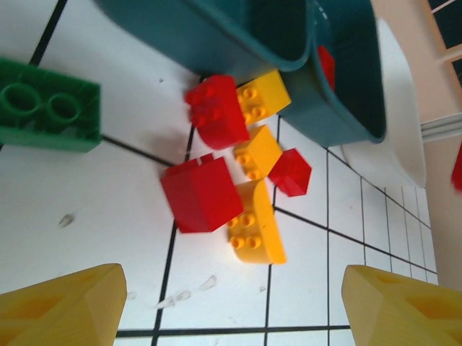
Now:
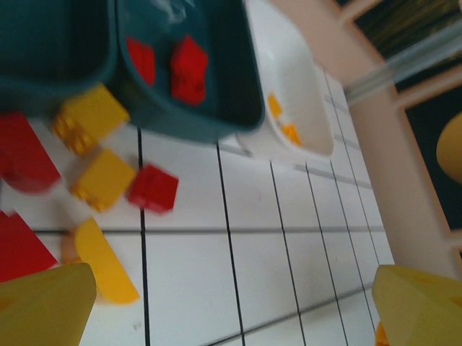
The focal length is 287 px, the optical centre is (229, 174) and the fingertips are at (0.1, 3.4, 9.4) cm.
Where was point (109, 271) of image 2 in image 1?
[270, 230]
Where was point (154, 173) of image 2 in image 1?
[297, 156]
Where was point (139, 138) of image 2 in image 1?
[278, 125]
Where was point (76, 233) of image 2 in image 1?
[254, 189]
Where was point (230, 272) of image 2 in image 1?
[325, 266]
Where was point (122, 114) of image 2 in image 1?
[286, 99]
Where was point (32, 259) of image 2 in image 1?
[230, 200]
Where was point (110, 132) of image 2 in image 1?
[276, 112]
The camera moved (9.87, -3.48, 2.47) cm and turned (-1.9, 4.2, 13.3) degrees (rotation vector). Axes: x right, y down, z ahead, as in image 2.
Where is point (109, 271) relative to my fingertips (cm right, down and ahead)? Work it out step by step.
Match in image 1: (270, 230)
Lens distortion: small
With the camera's turn undone = (270, 230) rotated by (1.9, -4.2, -13.3) degrees = (259, 211)
Parallax in x = 259 − 109 = 150 px
Pixels from centre = 259 − 229 = 30 px
Depth = (focal length × move right − pixels from centre × move ahead) ÷ parallax = (287 × 9.87 − 30 × 2.47) ÷ 150 = (2832.69 − 74.1) ÷ 150 = 2758.59 ÷ 150 = 18.4 cm
Right of the camera = (x − centre x) × depth ÷ focal length = (109 − 229) × 18.4 ÷ 287 = -7.7 cm
Down from the camera = (y − centre y) × depth ÷ focal length = (271 − 174) × 18.4 ÷ 287 = 6.2 cm
From the fingertips = (right, down, depth) − fingertips = (-7.7, 6.2, 18.4) − (0.1, 3.4, 9.4) = (-7.8, 2.8, 9.0) cm
Is that point where the fingertips would close? no
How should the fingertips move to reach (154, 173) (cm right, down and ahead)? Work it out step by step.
Match in image 1: (297, 156)
Lens distortion: small
With the camera's turn undone = (297, 156) rotated by (1.9, -4.2, -13.3) degrees = (269, 134)
Parallax in x = 269 − 154 = 115 px
Pixels from centre = 269 − 229 = 40 px
Depth = (focal length × move right − pixels from centre × move ahead) ÷ parallax = (287 × 9.87 − 40 × 2.47) ÷ 115 = (2832.69 − 98.8) ÷ 115 = 2733.89 ÷ 115 = 23.8 cm
Right of the camera = (x − centre x) × depth ÷ focal length = (154 − 229) × 23.8 ÷ 287 = -6.2 cm
Down from the camera = (y − centre y) × depth ÷ focal length = (173 − 174) × 23.8 ÷ 287 = -0.1 cm
From the fingertips = (right, down, depth) − fingertips = (-6.2, -0.1, 23.8) − (0.1, 3.4, 9.4) = (-6.3, -3.5, 14.4) cm
Is that point where the fingertips would close? no
